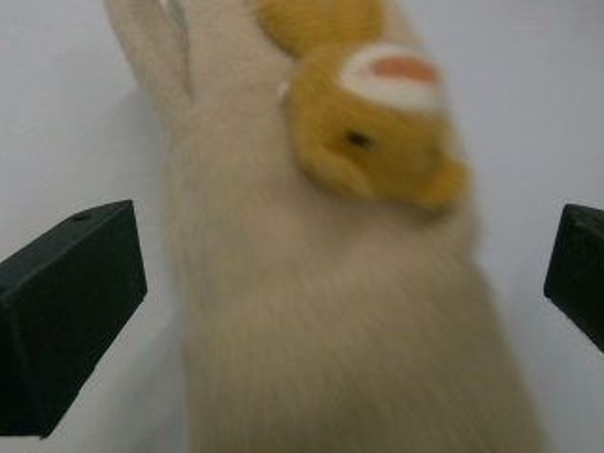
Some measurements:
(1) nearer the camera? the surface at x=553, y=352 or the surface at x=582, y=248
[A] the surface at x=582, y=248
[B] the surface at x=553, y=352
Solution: [A] the surface at x=582, y=248
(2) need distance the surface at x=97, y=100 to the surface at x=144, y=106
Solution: 0.7 inches
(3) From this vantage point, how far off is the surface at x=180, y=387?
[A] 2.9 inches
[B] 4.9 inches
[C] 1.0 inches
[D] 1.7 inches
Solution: [B] 4.9 inches
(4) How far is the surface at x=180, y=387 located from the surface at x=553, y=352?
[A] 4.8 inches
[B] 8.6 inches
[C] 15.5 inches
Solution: [A] 4.8 inches
